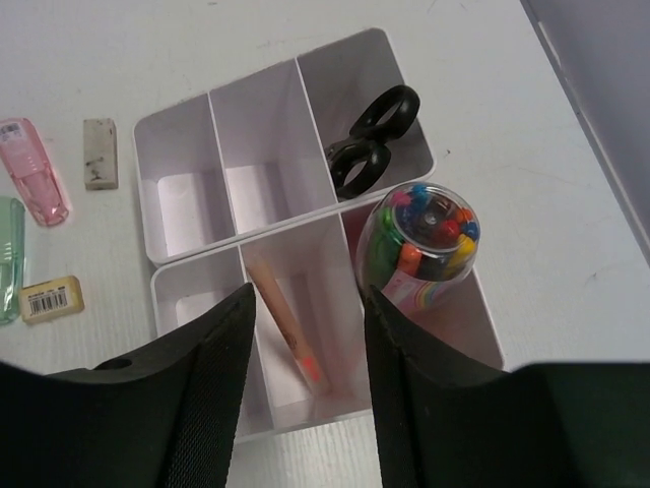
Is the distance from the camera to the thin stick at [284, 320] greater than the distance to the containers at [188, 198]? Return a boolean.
False

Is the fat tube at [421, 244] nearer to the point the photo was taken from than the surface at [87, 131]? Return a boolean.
True

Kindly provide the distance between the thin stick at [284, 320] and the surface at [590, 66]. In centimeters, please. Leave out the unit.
44.5

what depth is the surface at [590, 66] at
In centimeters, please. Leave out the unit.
42.9

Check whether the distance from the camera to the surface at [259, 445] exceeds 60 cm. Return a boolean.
False

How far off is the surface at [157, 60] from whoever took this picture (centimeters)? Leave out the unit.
33.6

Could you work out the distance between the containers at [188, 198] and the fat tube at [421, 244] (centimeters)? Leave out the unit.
20.7

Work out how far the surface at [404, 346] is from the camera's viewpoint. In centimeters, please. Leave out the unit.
8.9

